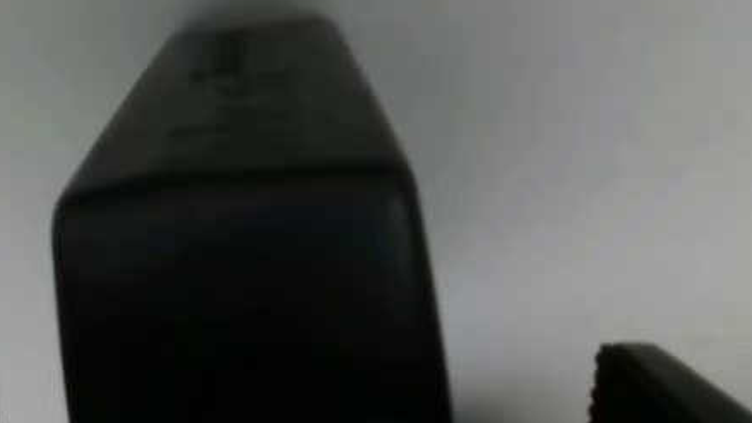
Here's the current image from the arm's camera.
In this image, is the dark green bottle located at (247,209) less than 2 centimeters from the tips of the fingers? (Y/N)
N
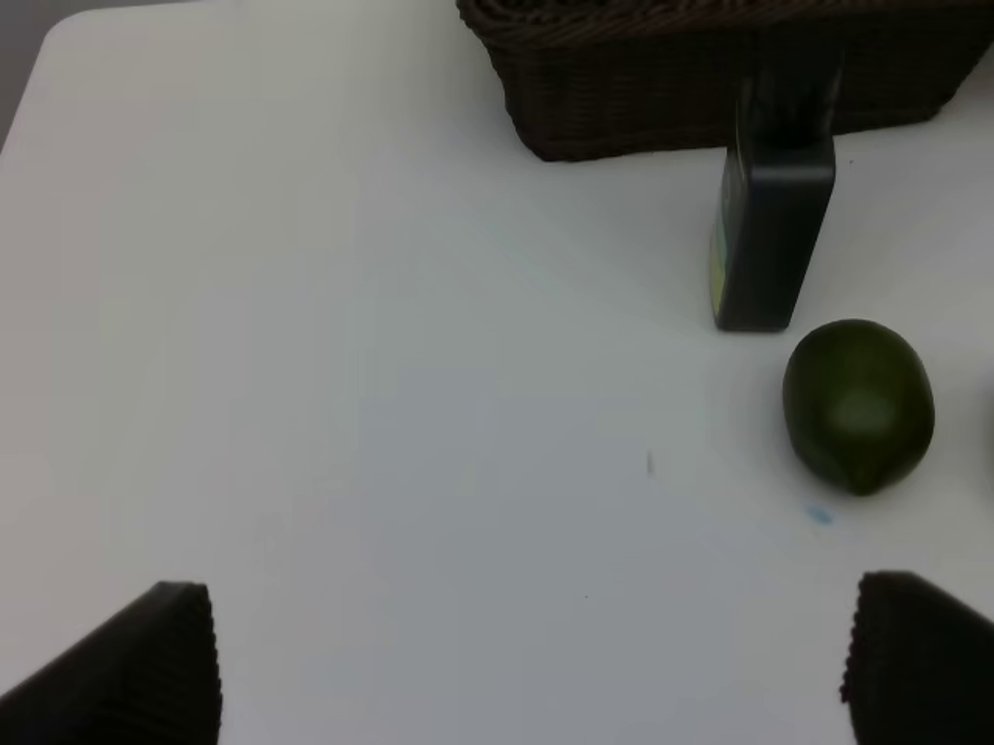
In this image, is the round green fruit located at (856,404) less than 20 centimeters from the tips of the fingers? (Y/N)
N
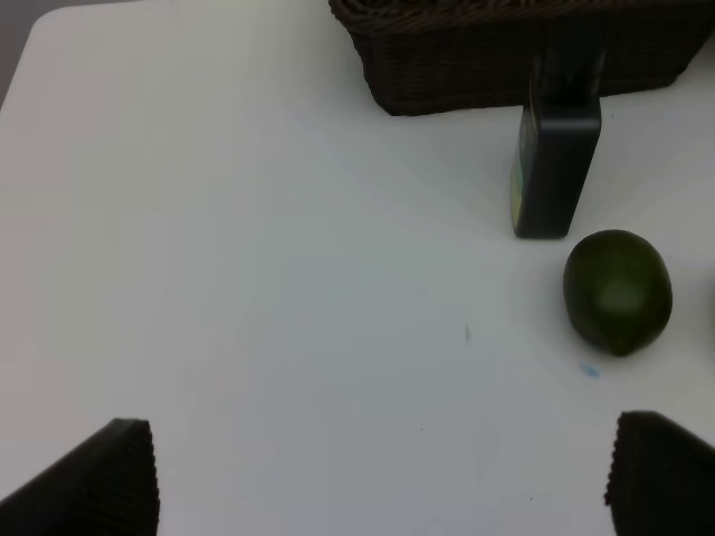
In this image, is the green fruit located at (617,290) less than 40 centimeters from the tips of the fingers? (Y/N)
Y
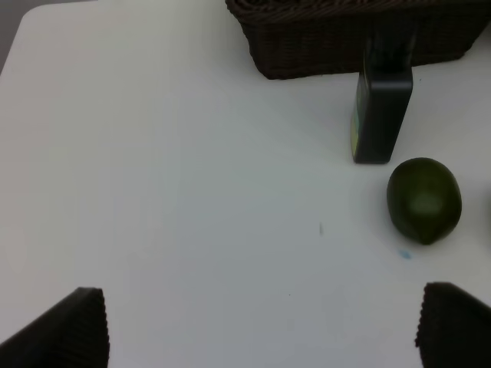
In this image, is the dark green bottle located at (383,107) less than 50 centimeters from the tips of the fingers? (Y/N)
Y
